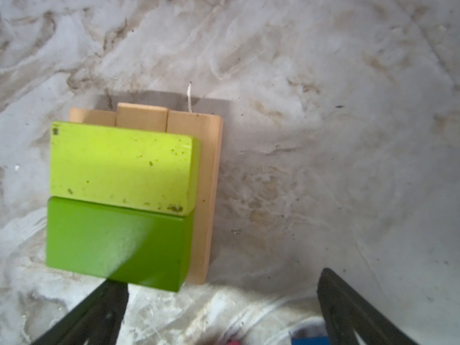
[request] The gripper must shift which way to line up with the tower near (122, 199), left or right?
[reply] Left.
